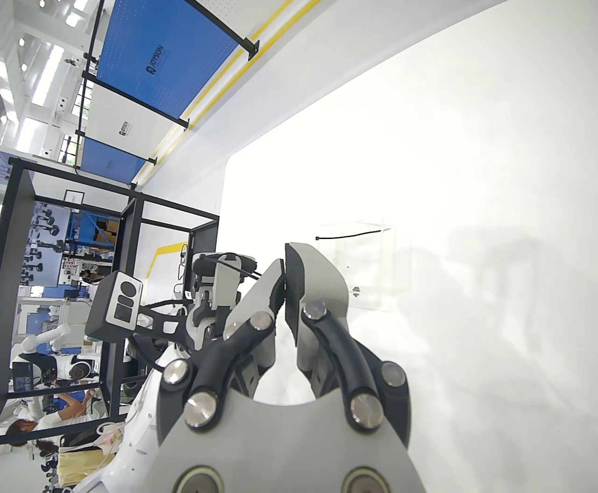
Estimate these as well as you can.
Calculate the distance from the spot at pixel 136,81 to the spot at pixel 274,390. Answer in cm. 318.4 cm.
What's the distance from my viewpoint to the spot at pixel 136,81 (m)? 2.275 m.
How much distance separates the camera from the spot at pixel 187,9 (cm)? 170.5 cm.
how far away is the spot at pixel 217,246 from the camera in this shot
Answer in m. 0.607 m.
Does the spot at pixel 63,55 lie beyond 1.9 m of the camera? Yes.
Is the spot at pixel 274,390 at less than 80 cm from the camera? Yes.
